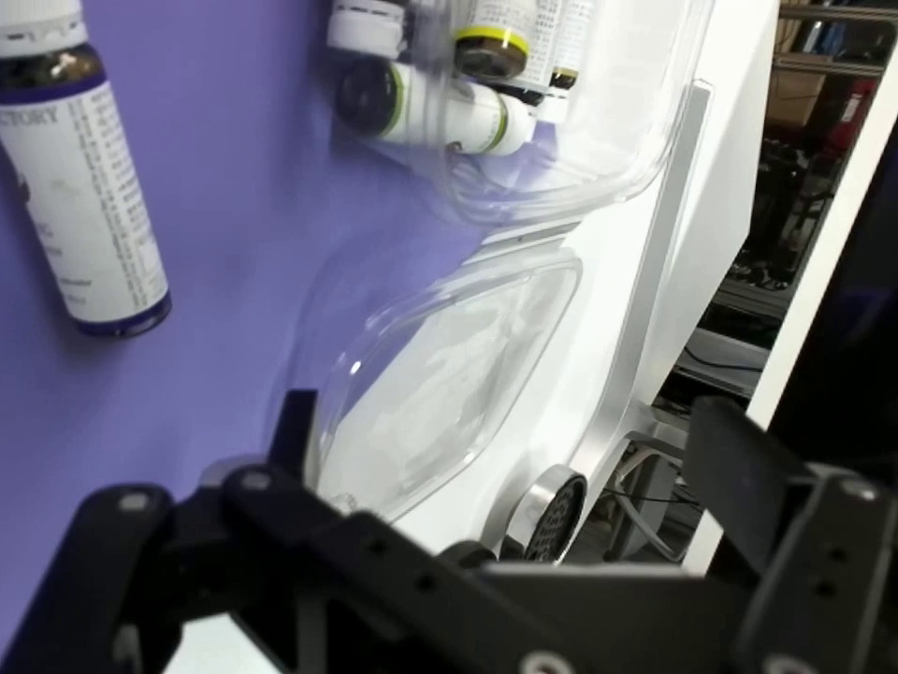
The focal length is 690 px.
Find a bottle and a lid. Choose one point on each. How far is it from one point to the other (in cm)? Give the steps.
Bottle: pixel (49, 95), depth ≈ 13.4 cm
Lid: pixel (427, 377), depth ≈ 33.1 cm
Difference in the image plane ≈ 10.9 cm
Depth difference = 33.1 - 13.4 = 19.7 cm
Total distance = √(difference in the image plane² + depth difference²) = √(10.9² + 19.7²) = 22.5 cm
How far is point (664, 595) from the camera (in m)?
0.093
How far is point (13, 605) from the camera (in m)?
0.192
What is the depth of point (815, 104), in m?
3.116
